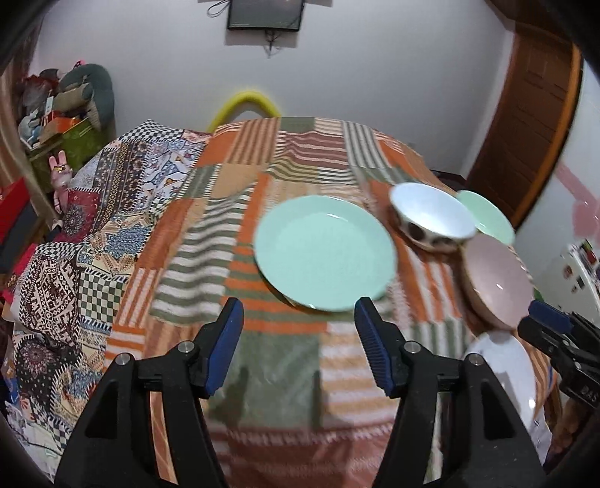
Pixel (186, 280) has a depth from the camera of 27 centimetres.
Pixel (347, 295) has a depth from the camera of 26 centimetres.
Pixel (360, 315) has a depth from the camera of 11 centimetres.
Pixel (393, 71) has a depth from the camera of 115 centimetres.
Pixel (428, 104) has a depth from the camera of 136 centimetres.
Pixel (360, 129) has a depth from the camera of 67 centimetres.
